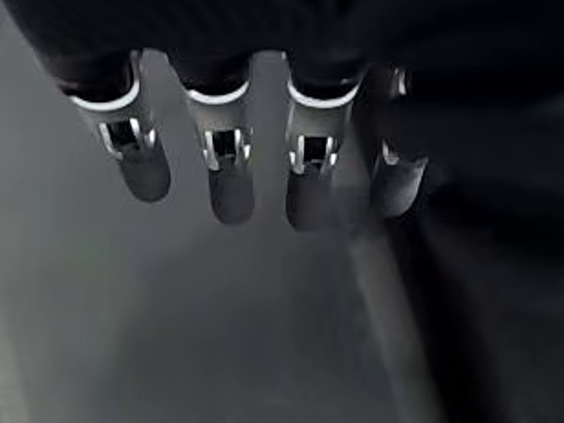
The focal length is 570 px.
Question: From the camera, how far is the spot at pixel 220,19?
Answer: approximately 8 centimeters

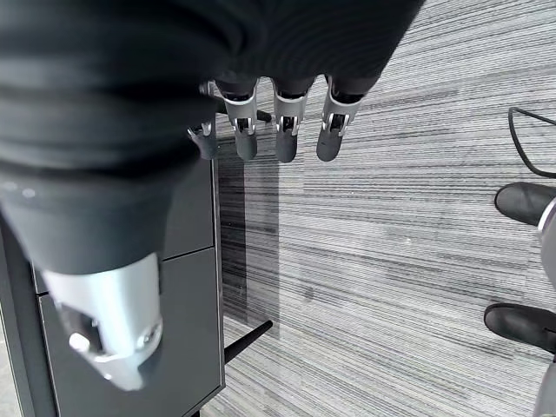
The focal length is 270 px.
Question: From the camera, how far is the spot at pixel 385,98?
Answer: approximately 61 centimeters

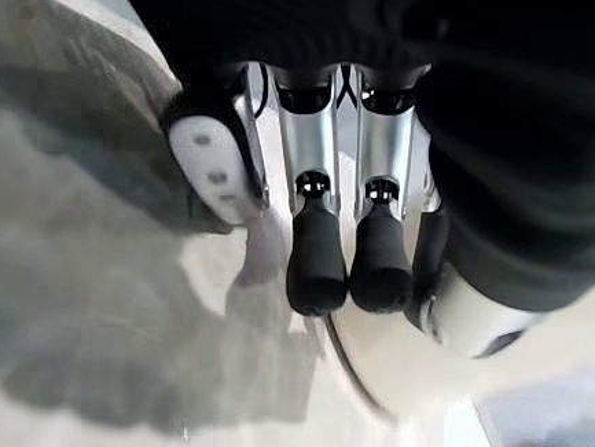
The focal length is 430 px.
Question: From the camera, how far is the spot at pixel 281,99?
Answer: approximately 13 centimeters

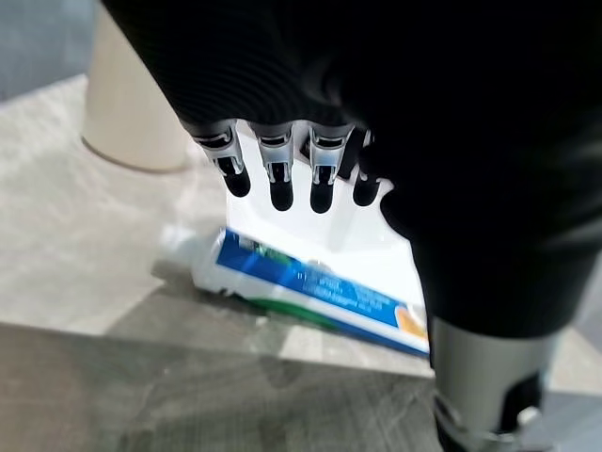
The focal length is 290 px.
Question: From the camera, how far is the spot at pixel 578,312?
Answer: approximately 7 centimeters

